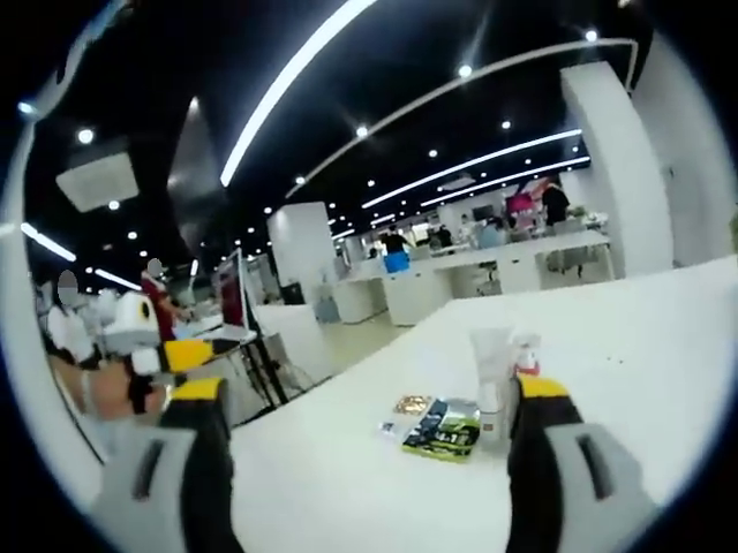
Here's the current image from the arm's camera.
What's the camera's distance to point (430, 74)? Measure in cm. 195.5
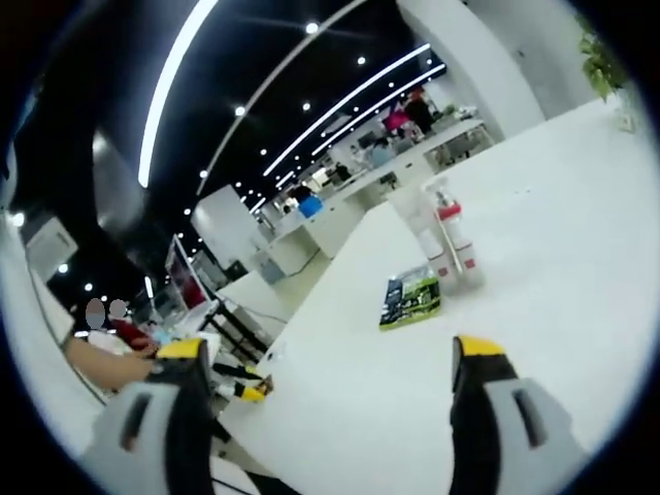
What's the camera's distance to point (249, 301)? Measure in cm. 191.1
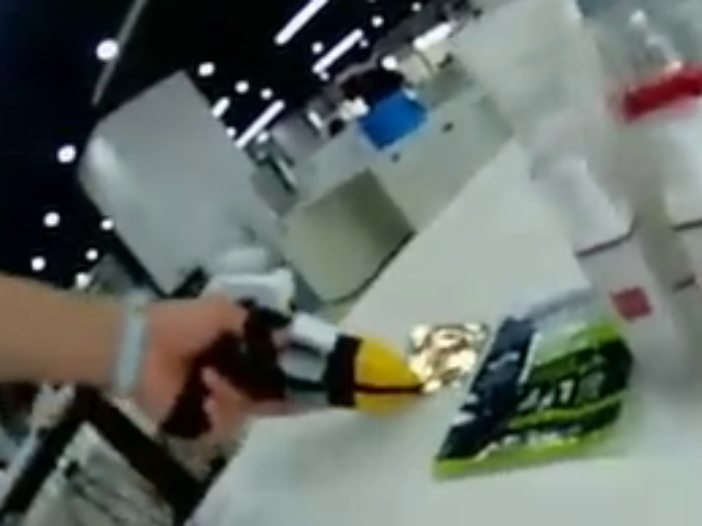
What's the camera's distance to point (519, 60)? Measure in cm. 22.4
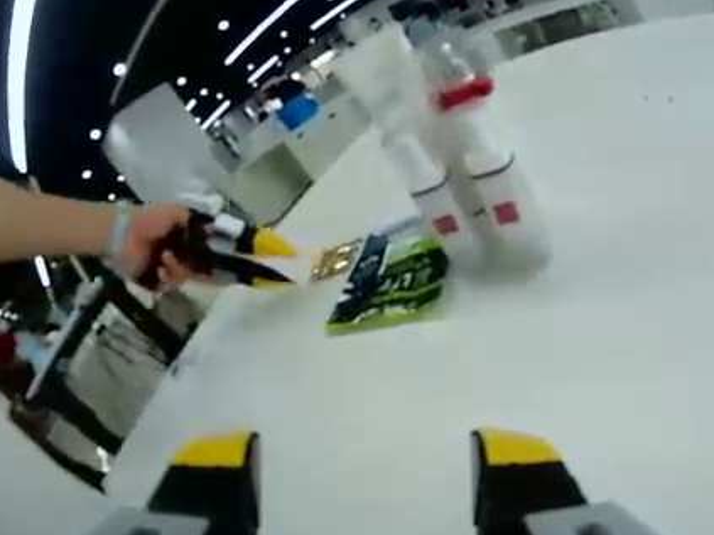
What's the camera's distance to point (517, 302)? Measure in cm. 21.4
